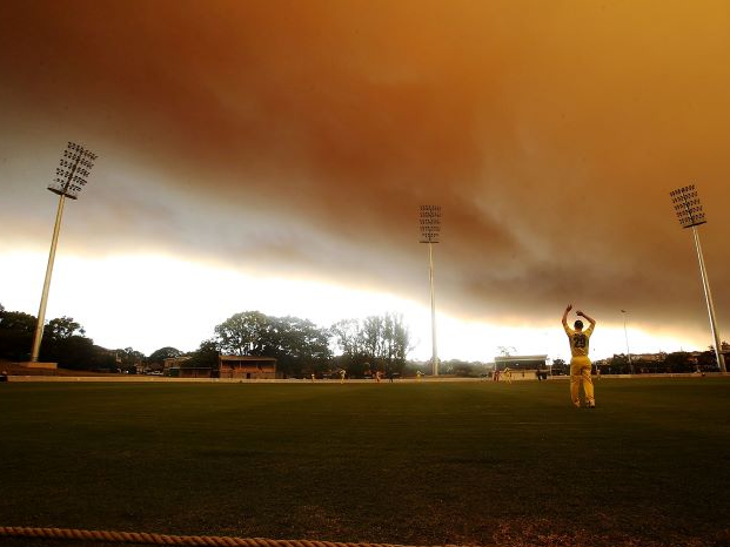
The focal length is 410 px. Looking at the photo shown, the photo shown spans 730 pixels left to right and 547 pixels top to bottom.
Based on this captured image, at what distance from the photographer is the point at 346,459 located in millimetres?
4892

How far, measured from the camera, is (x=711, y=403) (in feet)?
34.3

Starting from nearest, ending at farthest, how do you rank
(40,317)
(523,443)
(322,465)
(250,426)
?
(322,465) < (523,443) < (250,426) < (40,317)

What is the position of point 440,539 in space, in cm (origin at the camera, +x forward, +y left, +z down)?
(261, -50, 175)

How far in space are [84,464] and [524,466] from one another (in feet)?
16.3

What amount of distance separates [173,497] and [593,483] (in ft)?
12.3

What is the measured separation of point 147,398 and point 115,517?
49.3 feet

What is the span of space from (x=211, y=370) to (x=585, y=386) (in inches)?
3141

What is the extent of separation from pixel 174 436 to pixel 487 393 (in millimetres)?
14185

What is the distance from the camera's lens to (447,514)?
3.02 m

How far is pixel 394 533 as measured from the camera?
2.72 meters

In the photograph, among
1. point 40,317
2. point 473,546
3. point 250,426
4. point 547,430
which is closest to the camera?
point 473,546

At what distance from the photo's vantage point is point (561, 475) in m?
3.88

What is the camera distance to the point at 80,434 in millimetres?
6939

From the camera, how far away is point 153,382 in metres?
44.6

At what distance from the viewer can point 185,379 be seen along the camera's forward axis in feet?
185

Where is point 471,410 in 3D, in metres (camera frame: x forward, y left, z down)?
(10.36, -2.80, 3.58)

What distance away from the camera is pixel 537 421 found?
301 inches

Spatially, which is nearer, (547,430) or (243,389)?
(547,430)

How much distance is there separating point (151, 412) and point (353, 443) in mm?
7168

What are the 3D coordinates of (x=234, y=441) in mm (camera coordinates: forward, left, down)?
(6293, 1958, 2589)

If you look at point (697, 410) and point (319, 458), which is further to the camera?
point (697, 410)

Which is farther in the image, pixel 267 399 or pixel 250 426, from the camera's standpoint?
pixel 267 399
